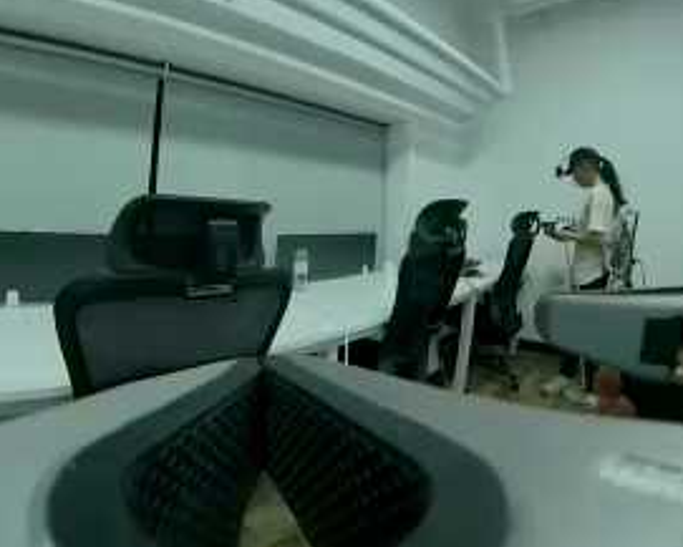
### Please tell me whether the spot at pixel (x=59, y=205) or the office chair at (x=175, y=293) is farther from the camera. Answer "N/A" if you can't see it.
The spot at pixel (x=59, y=205)

